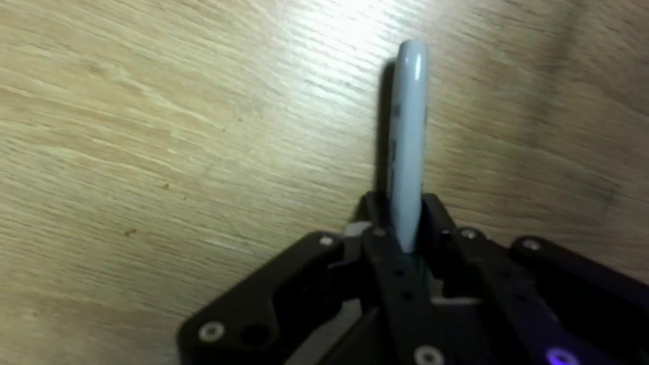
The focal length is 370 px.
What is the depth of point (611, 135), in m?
0.185
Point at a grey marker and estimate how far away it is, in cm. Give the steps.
Position in the image: (410, 116)
Edges: (389, 145), (423, 147)
Size in pixels = sqrt((423 - 389)**2 + (147 - 145)**2) = 34 px
Actual size ~ 1.4 cm
Depth = focal length * actual size / size in pixels = 370 * 1.4 / 34 = 15.2 cm
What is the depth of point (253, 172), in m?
0.169
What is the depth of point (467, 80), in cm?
17.5
